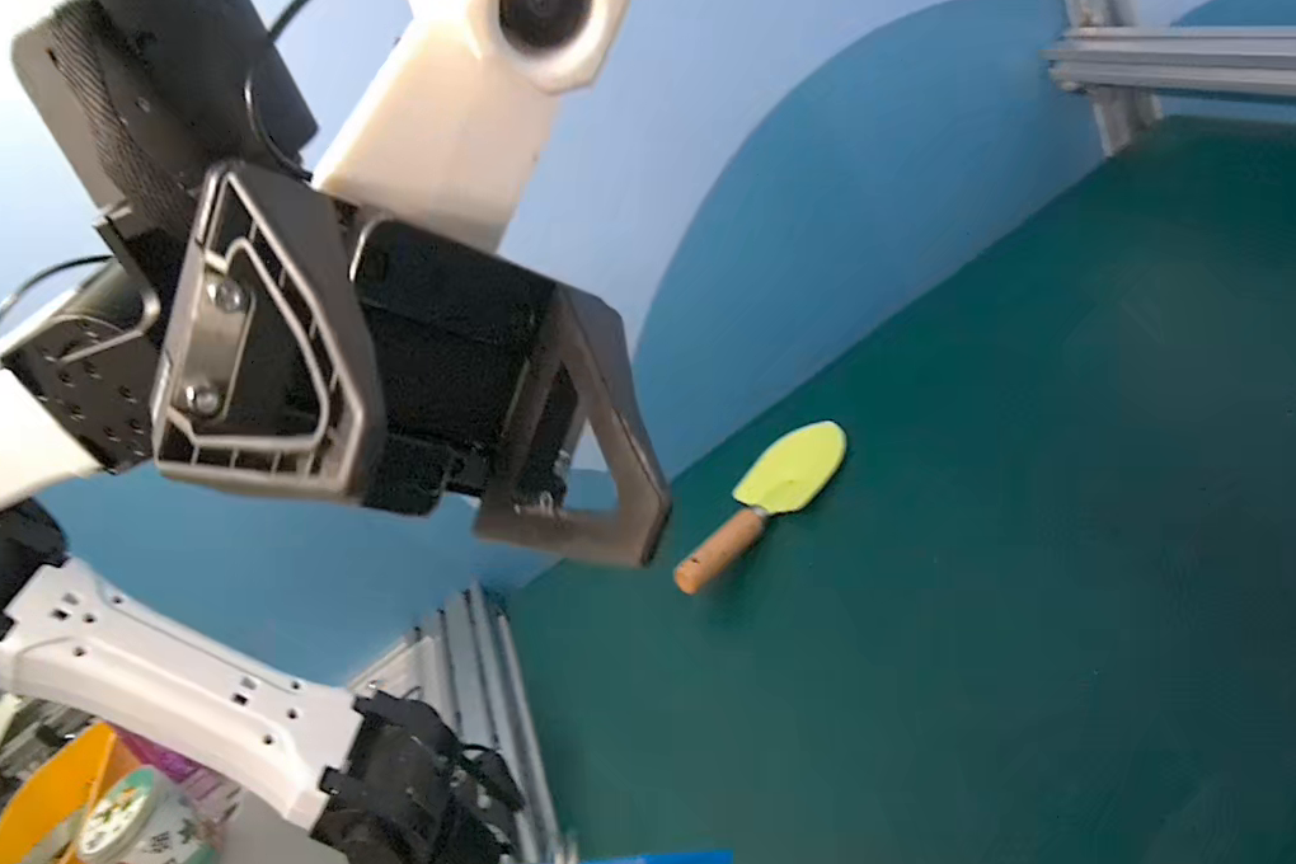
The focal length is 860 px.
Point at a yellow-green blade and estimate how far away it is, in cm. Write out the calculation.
Position in the image: (792, 470)
Edges: (756, 506), (837, 425)
Size in the image = √((837 − 756)² + (506 − 425)²) = 115 px
Physical size ≈ 9.3 cm
Distance = focal length × physical size ÷ size in the image = 860 × 9.3 ÷ 115 = 69.5 cm
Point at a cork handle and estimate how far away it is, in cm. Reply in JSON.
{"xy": [732, 540], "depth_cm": 64.3}
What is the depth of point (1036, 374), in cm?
62.2
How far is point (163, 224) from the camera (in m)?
0.259
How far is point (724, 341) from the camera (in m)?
0.798
